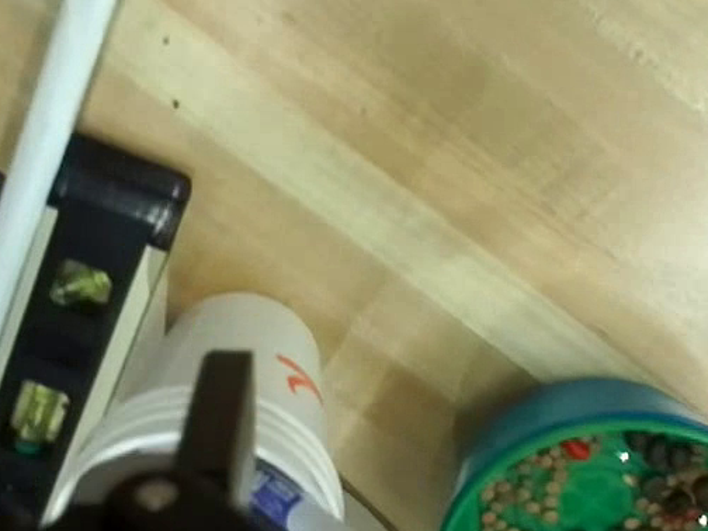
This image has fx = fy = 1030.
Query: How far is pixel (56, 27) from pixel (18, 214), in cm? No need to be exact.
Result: 6
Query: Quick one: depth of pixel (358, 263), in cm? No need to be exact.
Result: 36
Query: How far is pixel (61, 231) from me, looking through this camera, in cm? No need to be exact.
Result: 34
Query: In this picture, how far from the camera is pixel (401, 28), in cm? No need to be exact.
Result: 33
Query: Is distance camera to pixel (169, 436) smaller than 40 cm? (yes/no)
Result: Yes.
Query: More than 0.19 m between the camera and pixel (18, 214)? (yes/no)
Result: Yes.
